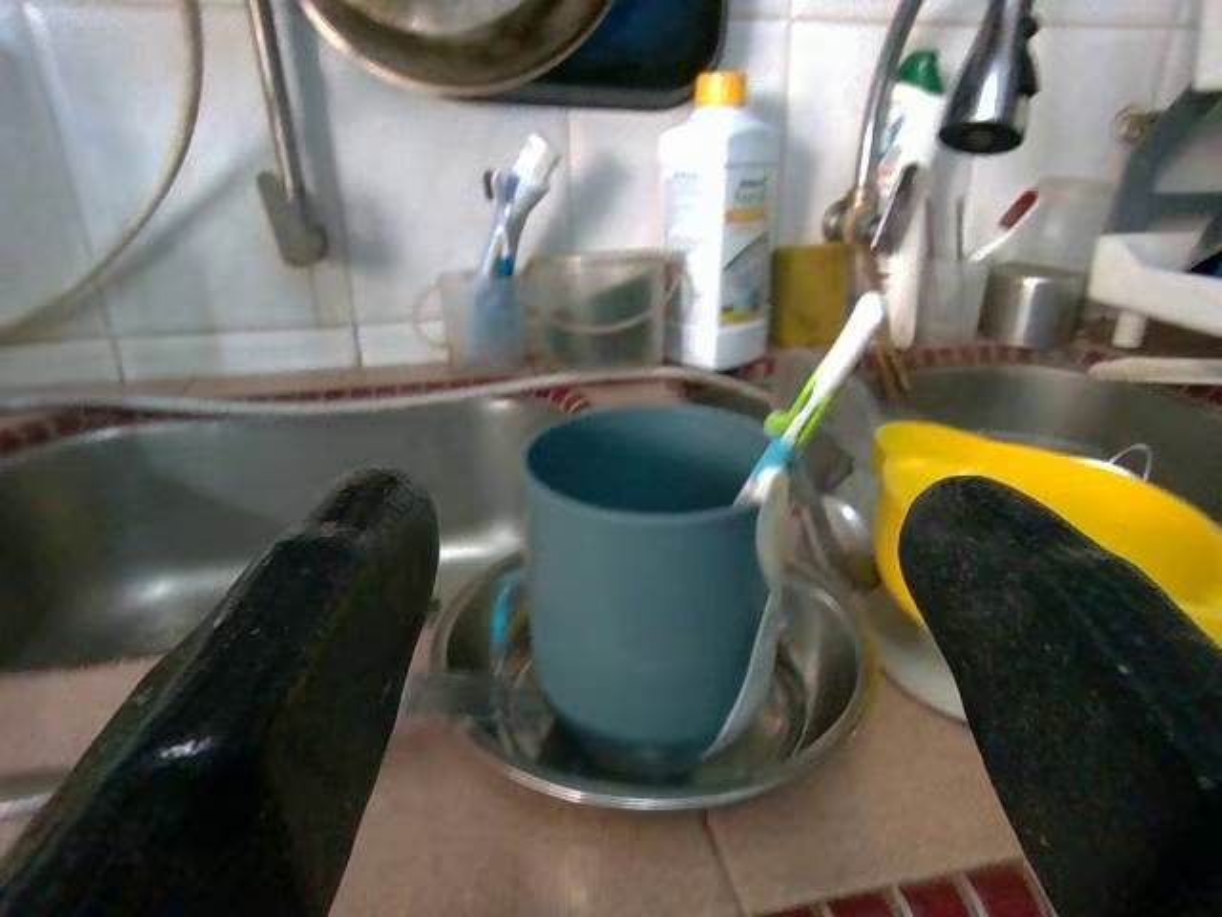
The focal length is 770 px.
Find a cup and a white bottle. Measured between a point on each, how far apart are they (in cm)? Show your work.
Cup: at (646, 593), depth ≈ 20.0 cm
White bottle: at (718, 157), depth ≈ 57.0 cm
Gap in the image plane ≈ 27.0 cm
Depth gap = 57.0 - 20.0 = 37.0 cm
Total distance = √(gap in the image plane² + depth gap²) = √(27.0² + 37.0²) = 45.8 cm
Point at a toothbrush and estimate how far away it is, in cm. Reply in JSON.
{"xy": [799, 421], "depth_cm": 20.3}
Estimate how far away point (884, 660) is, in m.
0.28
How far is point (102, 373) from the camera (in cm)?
61.9
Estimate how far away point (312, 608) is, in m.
0.07
